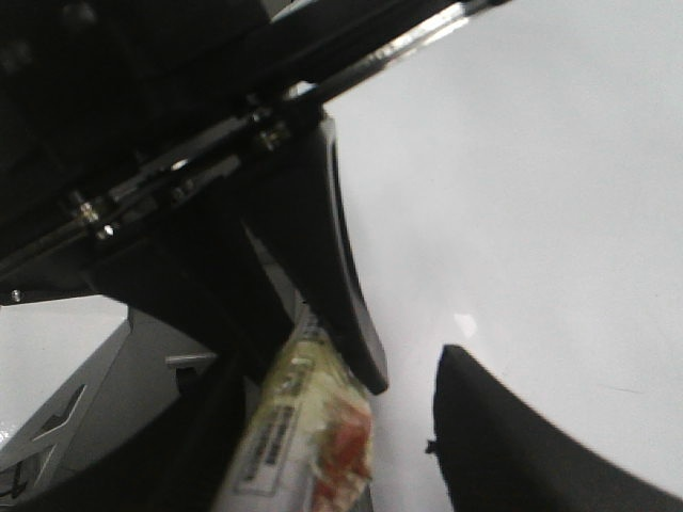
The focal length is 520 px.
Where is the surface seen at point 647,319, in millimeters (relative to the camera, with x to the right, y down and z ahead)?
(125, 31, 219)

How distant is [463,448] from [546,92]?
0.826 feet

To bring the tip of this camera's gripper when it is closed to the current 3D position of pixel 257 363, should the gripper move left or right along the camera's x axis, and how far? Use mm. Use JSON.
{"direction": "left", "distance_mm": 22}

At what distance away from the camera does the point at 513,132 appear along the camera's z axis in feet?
0.976

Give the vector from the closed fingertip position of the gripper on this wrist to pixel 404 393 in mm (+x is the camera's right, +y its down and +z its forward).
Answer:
(30, 44, 150)

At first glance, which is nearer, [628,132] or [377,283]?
[628,132]

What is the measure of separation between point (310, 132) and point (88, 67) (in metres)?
0.038

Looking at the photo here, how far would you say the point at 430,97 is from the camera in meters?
0.350

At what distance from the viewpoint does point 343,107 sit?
397mm

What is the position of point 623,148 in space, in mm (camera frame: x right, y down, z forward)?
(135, -47, 256)

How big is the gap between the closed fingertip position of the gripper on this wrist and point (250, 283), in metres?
0.034

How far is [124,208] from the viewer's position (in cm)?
10.8

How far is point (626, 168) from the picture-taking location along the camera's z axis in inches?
9.87

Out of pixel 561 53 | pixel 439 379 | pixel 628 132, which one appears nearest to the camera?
pixel 439 379

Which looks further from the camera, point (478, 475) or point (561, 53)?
point (561, 53)

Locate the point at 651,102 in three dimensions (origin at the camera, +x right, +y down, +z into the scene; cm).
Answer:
(15.0, -7.0, 25.8)

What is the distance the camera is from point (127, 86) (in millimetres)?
86

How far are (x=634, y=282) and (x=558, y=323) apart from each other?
0.118 ft

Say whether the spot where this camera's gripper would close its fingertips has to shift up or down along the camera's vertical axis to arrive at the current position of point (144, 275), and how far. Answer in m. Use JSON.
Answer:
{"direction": "up", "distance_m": 0.025}

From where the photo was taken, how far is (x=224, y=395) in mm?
92

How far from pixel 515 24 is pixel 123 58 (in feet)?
1.003

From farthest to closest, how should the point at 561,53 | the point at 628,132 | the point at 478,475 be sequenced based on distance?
the point at 561,53, the point at 628,132, the point at 478,475

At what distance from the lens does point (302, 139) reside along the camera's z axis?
0.100 metres

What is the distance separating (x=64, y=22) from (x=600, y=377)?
223 millimetres

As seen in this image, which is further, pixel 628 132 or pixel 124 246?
pixel 628 132

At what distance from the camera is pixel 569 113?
28.2 cm

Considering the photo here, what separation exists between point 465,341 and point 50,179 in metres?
0.205
